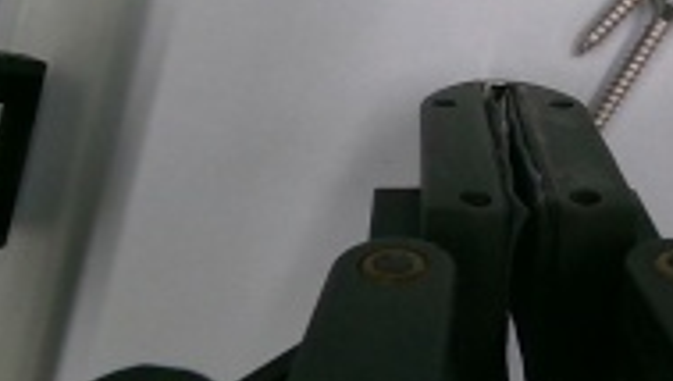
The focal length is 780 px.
Question: As seen in the photo, which lies farther from the camera: the surface at (126, 165) or the surface at (607, 279)?
Answer: the surface at (126, 165)

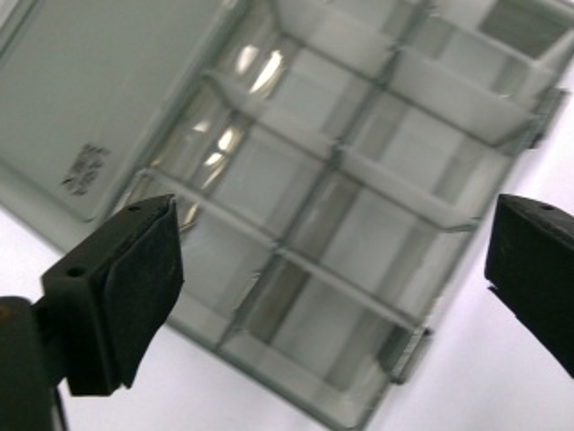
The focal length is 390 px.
Question: As seen in the photo, which lies farther from the camera: the surface at (300, 358) or the surface at (506, 255)?
Answer: the surface at (300, 358)

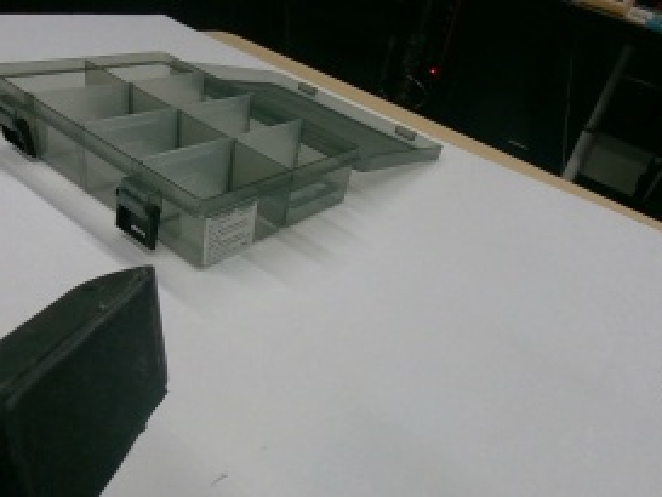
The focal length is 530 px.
Question: As seen in the photo, which lies farther from the camera: the surface at (35, 47) or the white label at pixel (229, 231)?
Answer: the surface at (35, 47)

